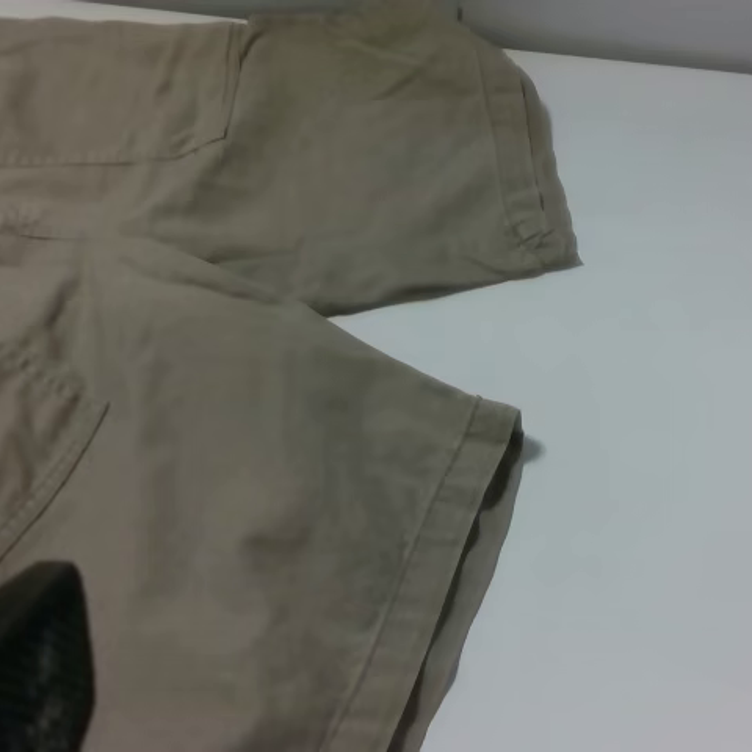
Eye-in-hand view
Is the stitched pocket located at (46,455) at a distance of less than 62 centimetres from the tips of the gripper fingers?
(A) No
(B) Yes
(B)

